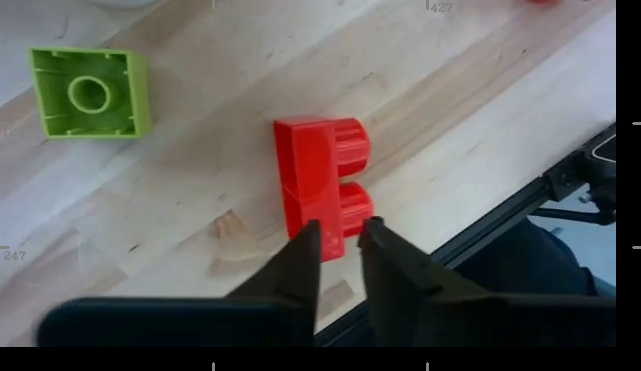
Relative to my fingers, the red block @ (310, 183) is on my left.
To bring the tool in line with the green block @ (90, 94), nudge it left.
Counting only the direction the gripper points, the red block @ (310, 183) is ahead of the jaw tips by 2.3 cm.
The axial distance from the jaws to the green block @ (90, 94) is 2.5 cm.
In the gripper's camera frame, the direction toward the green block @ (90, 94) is up.
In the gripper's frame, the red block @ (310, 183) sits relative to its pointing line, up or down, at 0.9 cm up.
